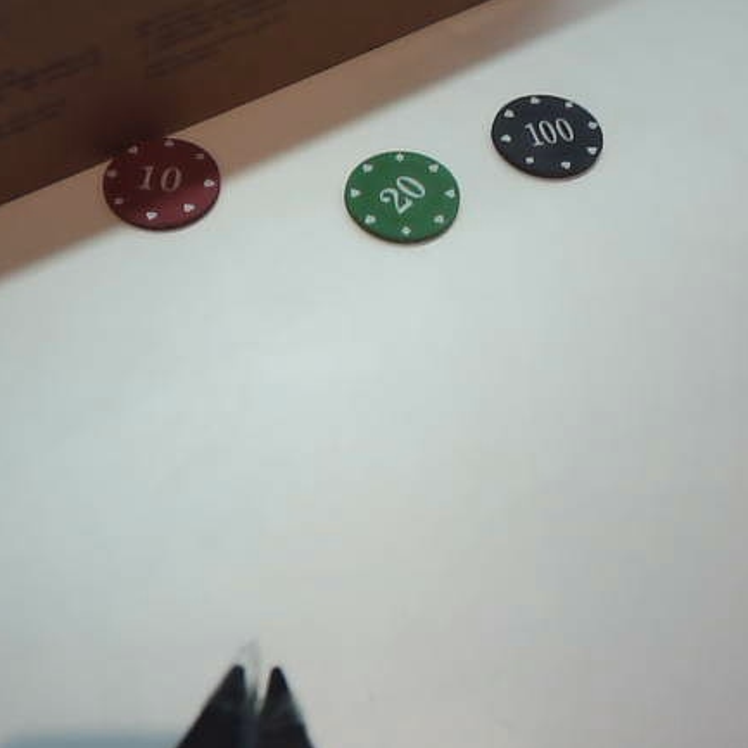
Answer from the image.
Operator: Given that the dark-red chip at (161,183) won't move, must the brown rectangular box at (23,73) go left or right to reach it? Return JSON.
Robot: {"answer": "right"}
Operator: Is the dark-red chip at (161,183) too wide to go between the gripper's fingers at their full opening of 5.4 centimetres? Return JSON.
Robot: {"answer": false}
